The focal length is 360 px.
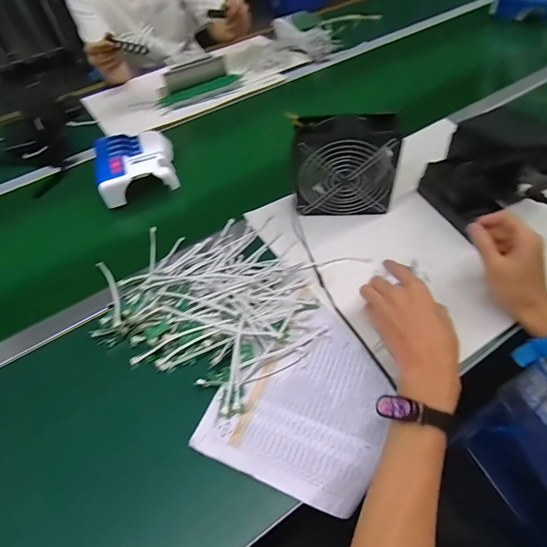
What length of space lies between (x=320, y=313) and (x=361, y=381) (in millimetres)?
104

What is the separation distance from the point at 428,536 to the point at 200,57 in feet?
3.58

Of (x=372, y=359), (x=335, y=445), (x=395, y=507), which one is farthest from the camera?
(x=372, y=359)

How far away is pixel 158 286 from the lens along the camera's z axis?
1.665 feet

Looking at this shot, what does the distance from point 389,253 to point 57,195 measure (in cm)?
73.8

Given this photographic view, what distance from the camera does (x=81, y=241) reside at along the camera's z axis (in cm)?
88.6

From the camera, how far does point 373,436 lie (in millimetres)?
376

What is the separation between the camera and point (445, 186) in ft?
1.82

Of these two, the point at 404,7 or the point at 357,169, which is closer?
the point at 357,169

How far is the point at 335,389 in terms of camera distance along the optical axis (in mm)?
415

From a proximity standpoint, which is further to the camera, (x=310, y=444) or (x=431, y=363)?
(x=310, y=444)

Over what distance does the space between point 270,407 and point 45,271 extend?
0.74m

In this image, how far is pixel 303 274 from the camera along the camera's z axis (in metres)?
0.51

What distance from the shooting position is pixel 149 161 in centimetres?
67.1

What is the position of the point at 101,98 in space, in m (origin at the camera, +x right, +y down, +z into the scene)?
(-0.459, -0.465, 0.956)

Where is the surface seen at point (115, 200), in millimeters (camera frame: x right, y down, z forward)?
(-284, -132, 646)

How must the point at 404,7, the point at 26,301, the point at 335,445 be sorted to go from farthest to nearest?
the point at 404,7, the point at 26,301, the point at 335,445

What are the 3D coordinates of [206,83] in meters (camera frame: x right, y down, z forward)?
(-0.179, -0.505, 0.954)

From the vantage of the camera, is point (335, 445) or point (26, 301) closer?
point (335, 445)

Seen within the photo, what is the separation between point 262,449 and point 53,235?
756mm

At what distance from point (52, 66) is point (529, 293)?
254.3 cm

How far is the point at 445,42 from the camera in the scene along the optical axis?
1.31m

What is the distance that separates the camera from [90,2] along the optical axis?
103.8 cm
